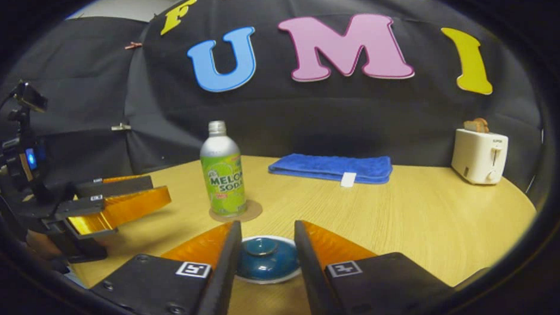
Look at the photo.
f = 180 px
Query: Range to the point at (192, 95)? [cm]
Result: 69.5
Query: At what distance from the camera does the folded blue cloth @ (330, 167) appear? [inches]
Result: 18.8
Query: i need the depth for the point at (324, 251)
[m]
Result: 0.091
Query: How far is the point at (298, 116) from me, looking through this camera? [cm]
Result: 55.8
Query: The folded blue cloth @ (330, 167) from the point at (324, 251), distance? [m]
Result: 0.403
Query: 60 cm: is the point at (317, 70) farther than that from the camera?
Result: No.
